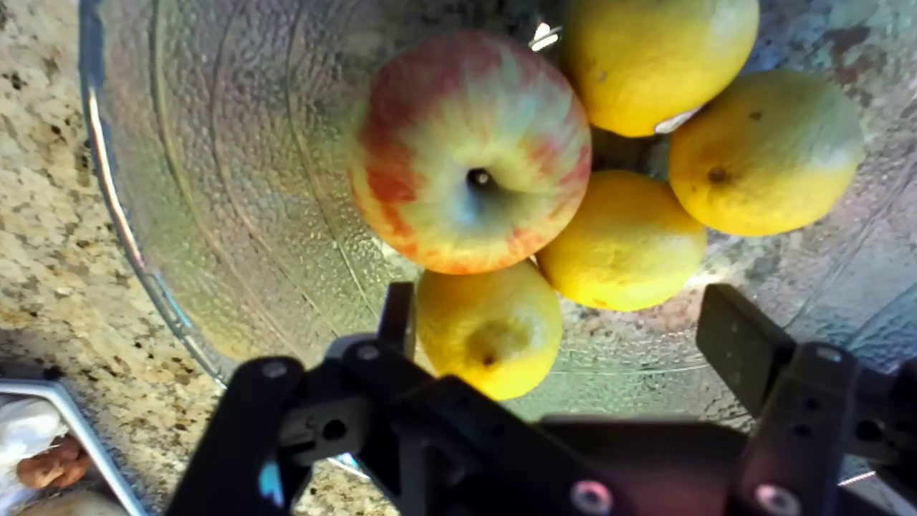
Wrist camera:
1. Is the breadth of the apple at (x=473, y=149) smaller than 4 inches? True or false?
true
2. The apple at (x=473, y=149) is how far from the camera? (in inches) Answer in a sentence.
The apple at (x=473, y=149) appears at a camera distance of 6 inches.
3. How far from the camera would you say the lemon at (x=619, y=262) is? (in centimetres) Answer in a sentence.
From where the picture was taken, the lemon at (x=619, y=262) is about 20 centimetres away.
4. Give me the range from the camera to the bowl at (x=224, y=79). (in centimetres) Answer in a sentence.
The camera sees the bowl at (x=224, y=79) at a depth of 16 centimetres.
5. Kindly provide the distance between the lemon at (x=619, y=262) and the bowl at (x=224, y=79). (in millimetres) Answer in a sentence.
The direct distance between the lemon at (x=619, y=262) and the bowl at (x=224, y=79) works out to 149 millimetres.
